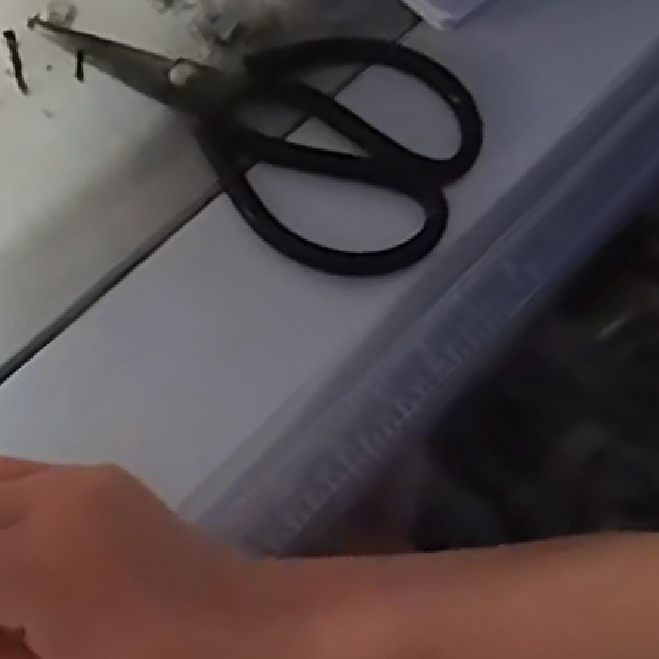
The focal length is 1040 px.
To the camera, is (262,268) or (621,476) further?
(621,476)

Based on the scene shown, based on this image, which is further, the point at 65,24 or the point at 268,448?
the point at 65,24

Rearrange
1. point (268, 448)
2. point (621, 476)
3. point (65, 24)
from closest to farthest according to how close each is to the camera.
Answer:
point (268, 448), point (65, 24), point (621, 476)

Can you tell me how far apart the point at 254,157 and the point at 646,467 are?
0.401 metres

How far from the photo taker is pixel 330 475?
15.10 inches

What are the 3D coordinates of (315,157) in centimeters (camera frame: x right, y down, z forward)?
(-0.6, -6.9, 41.5)

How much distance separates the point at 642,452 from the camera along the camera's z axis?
693 millimetres

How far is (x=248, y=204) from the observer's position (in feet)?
1.316

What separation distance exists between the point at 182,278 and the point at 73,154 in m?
0.073

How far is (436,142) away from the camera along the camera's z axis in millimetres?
422

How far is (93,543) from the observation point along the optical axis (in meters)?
0.294

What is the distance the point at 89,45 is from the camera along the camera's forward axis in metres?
0.423

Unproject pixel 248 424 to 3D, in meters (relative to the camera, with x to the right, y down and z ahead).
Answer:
(-0.030, 0.035, 0.380)

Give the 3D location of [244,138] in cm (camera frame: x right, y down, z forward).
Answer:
(-3.4, -7.7, 41.3)

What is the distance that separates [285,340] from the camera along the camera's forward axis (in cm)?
38.4

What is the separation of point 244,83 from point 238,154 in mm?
35

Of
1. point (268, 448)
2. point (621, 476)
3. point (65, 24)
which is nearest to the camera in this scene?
point (268, 448)

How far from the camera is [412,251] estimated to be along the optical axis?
1.297 ft

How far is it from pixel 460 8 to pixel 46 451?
251 millimetres

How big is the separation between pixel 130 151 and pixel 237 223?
0.183 ft

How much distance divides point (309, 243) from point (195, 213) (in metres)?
0.046

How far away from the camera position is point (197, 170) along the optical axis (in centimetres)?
40.7
